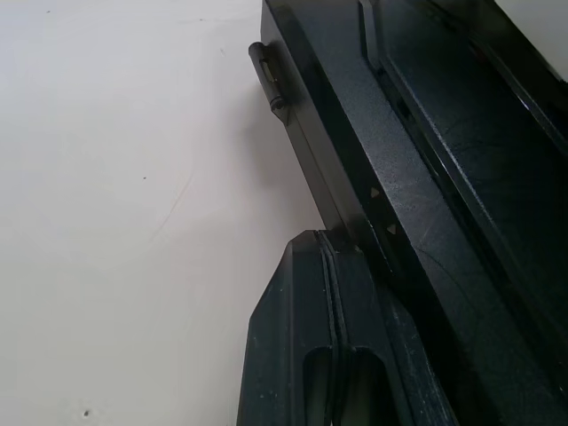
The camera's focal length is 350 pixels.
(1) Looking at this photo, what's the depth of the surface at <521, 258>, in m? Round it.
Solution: Close to 0.07 m.
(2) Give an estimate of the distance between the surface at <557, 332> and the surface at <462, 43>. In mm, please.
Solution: That's roughly 82 mm.
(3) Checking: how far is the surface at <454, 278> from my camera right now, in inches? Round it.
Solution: Estimated at 3 in.
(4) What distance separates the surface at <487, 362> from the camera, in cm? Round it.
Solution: Looks like 6 cm.
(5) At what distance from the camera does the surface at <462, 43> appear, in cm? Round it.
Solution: Around 10 cm.
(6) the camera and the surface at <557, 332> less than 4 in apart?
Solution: Yes
